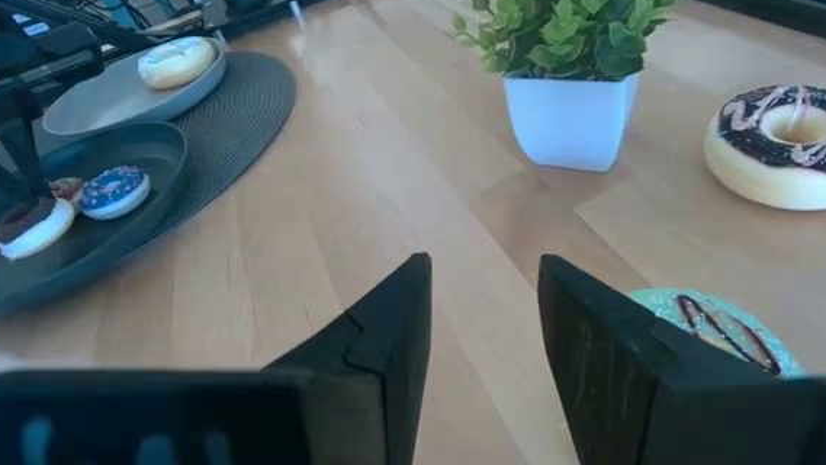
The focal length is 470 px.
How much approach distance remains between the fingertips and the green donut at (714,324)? 51 mm
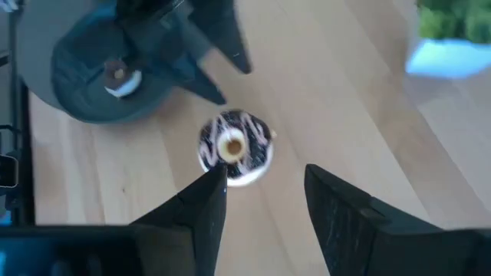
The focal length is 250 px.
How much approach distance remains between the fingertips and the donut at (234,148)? 148 mm
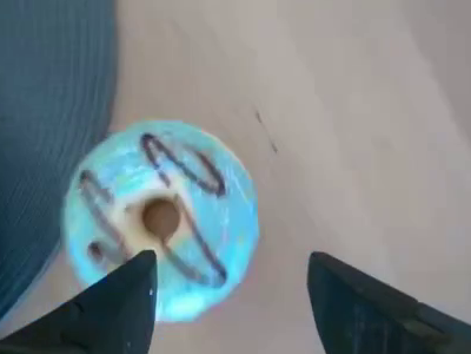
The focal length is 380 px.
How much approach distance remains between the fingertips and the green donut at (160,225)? 38 mm
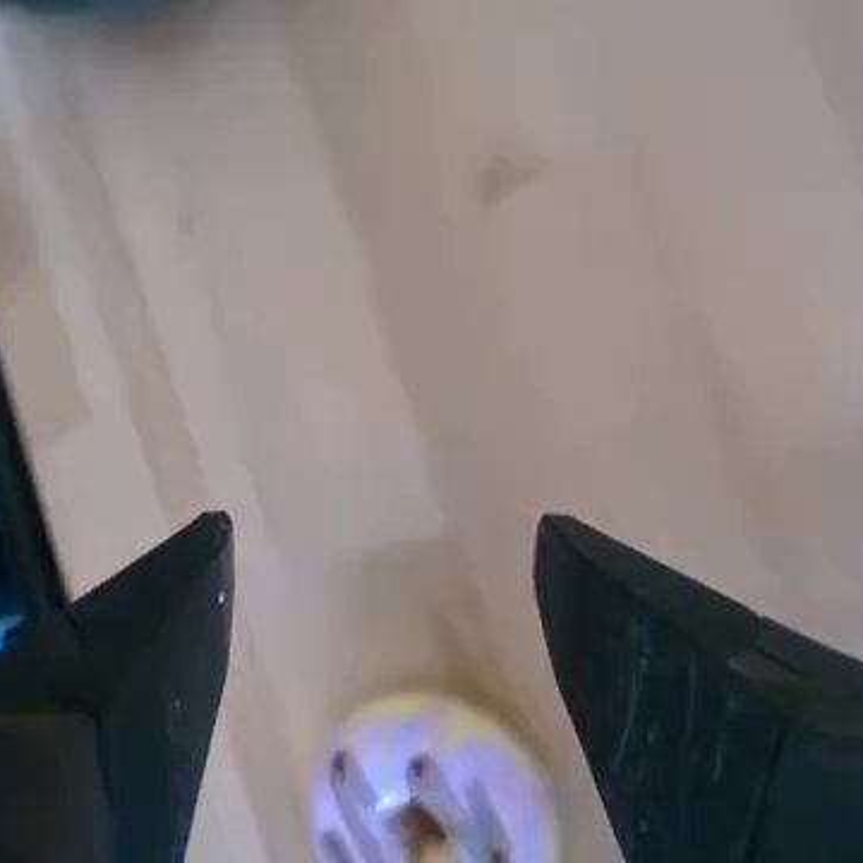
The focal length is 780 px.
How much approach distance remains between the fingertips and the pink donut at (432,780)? 80 mm
